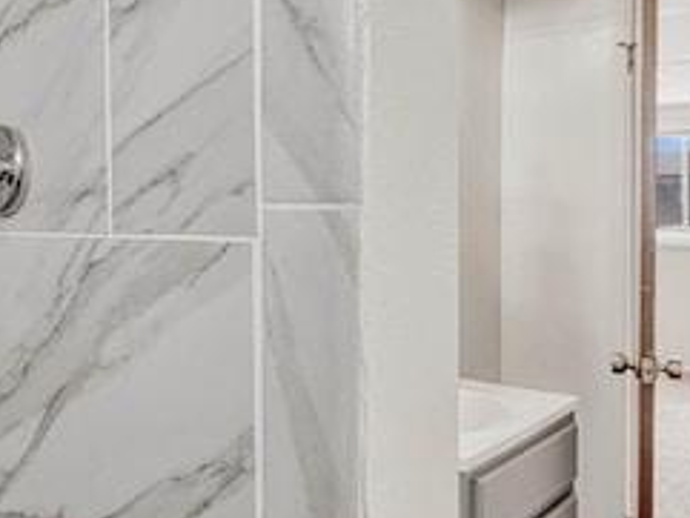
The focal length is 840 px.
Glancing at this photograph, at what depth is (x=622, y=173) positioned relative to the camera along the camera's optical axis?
275 centimetres

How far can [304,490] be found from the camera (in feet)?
1.82

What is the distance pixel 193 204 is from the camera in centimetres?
59

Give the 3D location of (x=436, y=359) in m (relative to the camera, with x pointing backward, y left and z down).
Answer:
(-0.59, -0.06, 0.06)

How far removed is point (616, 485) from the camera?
2.87 m

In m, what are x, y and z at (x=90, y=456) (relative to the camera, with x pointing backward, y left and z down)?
(-0.69, 0.21, 0.16)

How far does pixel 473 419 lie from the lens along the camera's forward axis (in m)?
2.04

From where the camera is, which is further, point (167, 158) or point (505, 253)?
point (505, 253)

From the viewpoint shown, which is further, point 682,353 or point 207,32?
point 682,353

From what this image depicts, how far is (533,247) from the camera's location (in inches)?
116

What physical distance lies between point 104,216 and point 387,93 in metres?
0.26

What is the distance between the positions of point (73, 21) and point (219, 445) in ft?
1.17

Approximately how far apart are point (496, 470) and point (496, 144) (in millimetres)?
1524

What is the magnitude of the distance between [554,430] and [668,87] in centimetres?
437

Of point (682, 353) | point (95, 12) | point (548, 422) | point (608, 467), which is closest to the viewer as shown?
point (95, 12)

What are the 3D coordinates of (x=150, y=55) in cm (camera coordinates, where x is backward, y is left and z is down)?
(-61, 15, -15)

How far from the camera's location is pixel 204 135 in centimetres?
58

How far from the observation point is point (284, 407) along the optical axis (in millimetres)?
559

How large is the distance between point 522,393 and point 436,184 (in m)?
1.63

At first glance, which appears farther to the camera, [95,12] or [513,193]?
[513,193]

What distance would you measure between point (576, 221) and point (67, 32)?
2.39 metres

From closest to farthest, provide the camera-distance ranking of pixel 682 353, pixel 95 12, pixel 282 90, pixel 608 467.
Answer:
1. pixel 282 90
2. pixel 95 12
3. pixel 608 467
4. pixel 682 353

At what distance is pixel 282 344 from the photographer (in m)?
0.55
